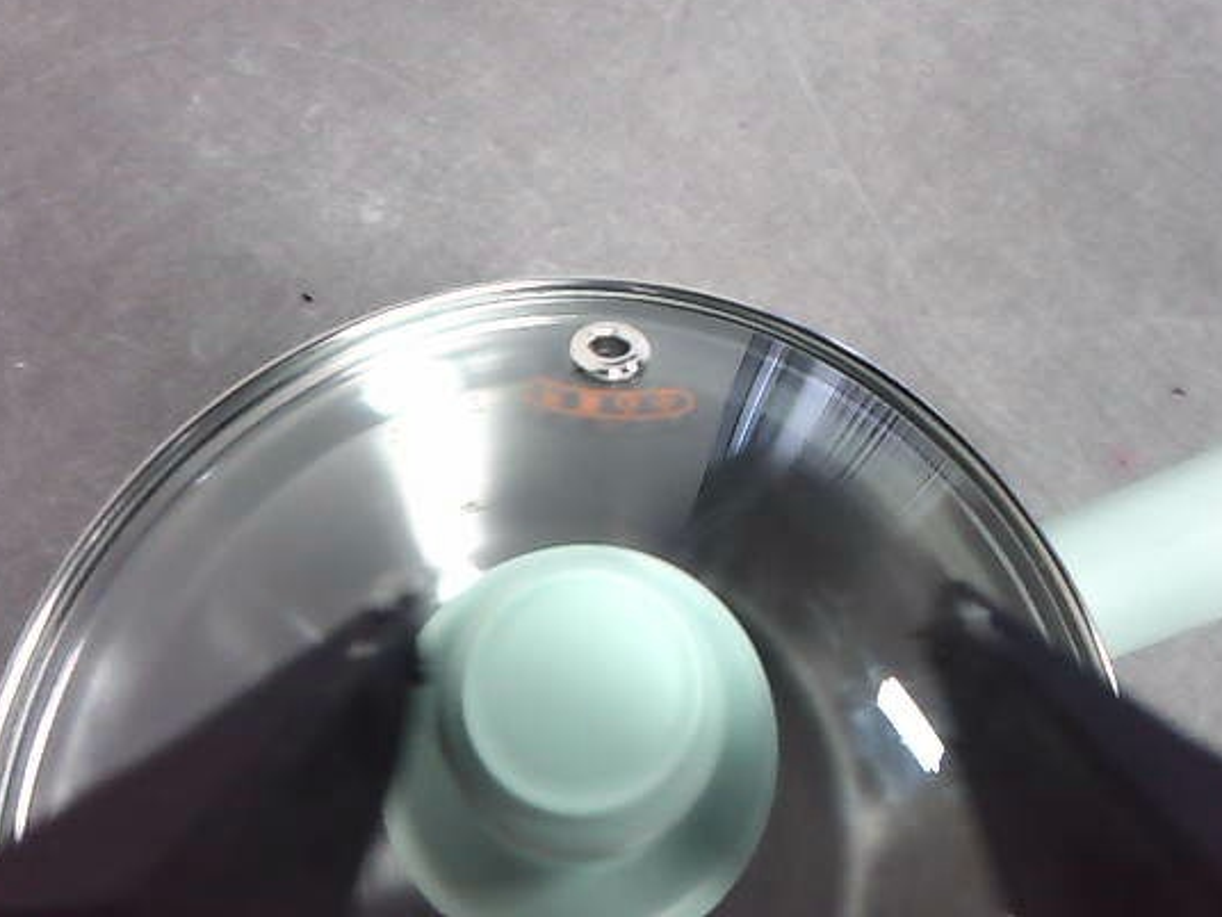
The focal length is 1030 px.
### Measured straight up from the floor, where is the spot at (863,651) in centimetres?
15.4 cm

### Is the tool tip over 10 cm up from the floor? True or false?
true

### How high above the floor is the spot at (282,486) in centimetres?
14.4 cm

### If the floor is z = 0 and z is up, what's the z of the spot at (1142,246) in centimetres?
0.0 cm

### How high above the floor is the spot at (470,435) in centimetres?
14.2 cm

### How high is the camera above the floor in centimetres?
29.8 cm

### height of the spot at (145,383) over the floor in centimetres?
0.0 cm

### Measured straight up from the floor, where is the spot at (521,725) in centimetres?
18.6 cm

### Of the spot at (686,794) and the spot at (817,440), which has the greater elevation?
the spot at (686,794)

